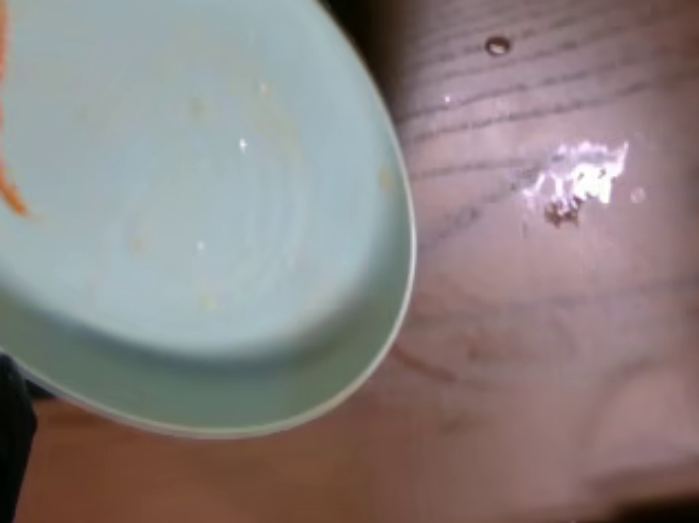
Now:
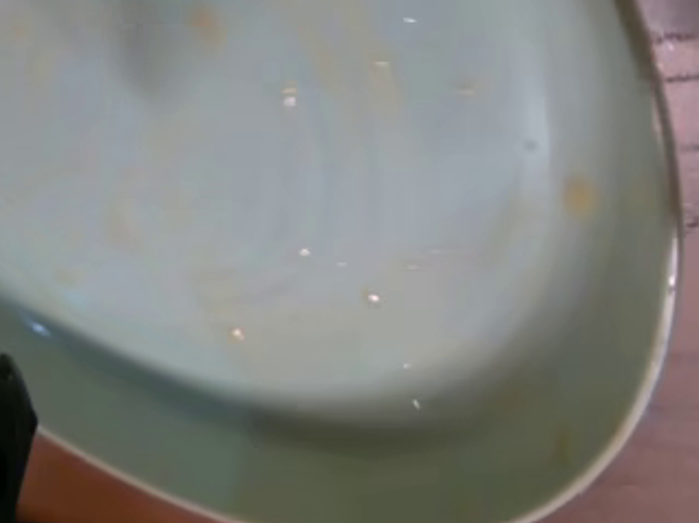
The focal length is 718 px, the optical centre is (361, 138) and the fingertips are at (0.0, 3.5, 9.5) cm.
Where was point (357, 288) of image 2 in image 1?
[282, 259]
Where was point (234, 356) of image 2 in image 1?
[208, 320]
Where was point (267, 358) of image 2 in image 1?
[231, 319]
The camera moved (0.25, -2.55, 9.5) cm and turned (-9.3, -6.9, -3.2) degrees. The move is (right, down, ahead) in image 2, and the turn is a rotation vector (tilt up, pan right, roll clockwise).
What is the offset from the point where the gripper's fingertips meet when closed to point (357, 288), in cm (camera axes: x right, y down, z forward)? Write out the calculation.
Same point in image 1: (282, 259)
Lens distortion: small
Corrected for the turn = (282, 259) rotated by (9.3, 6.9, 3.2) degrees = (366, 139)
Disparity in y = 139 − 288 = -149 px
Pixels from centre = 139 − 138 = 1 px
Depth = (focal length × move down − pixels from centre × move ahead) ÷ disparity = (718 × (-2.55) − 1 × 9.5) ÷ (-149) = (-1830.9 − 9.5) ÷ (-149) = -1840.4 ÷ (-149) = 12.4 cm
Right of the camera = (x − centre x) × depth ÷ focal length = (357 − 361) × 12.4 ÷ 718 = -0.1 cm
Down from the camera = (y − centre y) × depth ÷ focal length = (288 − 138) × 12.4 ÷ 718 = 2.6 cm
From the fingertips = (right, down, depth) − fingertips = (-0.1, 2.6, 12.4) − (0.0, 3.5, 9.5) = (-0.1, -0.9, 2.9) cm
Would closing now pinch that exact spot? no
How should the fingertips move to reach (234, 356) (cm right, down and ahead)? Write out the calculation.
Same point in image 1: (208, 320)
Lens distortion: small
Corrected for the turn = (208, 320) rotated by (9.3, 6.9, 3.2) degrees = (293, 192)
Disparity in y = 192 − 356 = -164 px
Pixels from centre = 192 − 138 = 54 px
Depth = (focal length × move down − pixels from centre × move ahead) ÷ disparity = (718 × (-2.55) − 54 × 9.5) ÷ (-164) = (-1830.9 − 513) ÷ (-164) = -2343.9 ÷ (-164) = 14.3 cm
Right of the camera = (x − centre x) × depth ÷ focal length = (234 − 361) × 14.3 ÷ 718 = -2.5 cm
Down from the camera = (y − centre y) × depth ÷ focal length = (356 − 138) × 14.3 ÷ 718 = 4.3 cm
From the fingertips = (right, down, depth) − fingertips = (-2.5, 4.3, 14.3) − (0.0, 3.5, 9.5) = (-2.5, 0.8, 4.8) cm
Would closing now pinch that exact spot? no
